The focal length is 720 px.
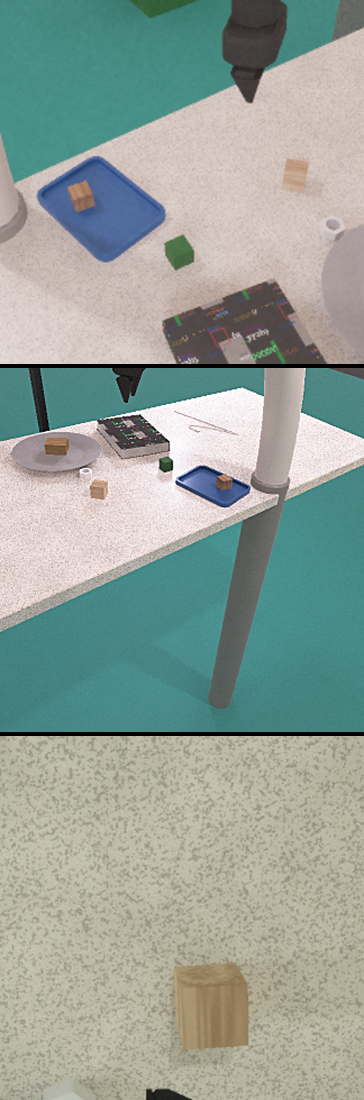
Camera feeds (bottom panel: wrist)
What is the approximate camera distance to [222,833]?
0.325 metres

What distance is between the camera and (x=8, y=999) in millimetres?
333

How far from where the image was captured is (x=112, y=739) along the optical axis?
0.308 meters

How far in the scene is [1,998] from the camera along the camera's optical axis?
332mm

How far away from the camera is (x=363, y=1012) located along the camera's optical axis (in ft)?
1.169

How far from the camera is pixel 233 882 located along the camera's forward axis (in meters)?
0.332

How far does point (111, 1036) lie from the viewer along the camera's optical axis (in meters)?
0.344

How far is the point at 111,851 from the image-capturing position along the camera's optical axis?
1.053 ft

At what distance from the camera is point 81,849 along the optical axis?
31.9 centimetres

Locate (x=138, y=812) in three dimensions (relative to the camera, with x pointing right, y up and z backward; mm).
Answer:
(-19, 47, -318)
